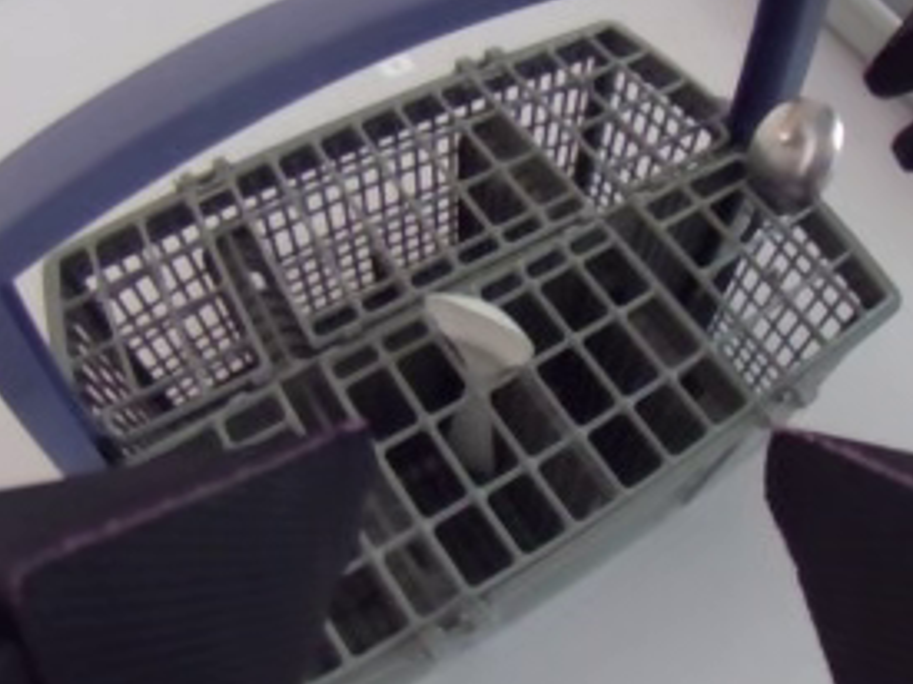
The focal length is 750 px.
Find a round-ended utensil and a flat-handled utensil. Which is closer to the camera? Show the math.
Round-ended utensil: pixel (795, 134), depth ≈ 21.5 cm
Flat-handled utensil: pixel (479, 353), depth ≈ 18.0 cm
Comparison: 18.0 < 21.5
Closer: flat-handled utensil
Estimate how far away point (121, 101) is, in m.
0.097
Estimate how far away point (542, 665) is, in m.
0.248
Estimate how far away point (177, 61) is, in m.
0.101
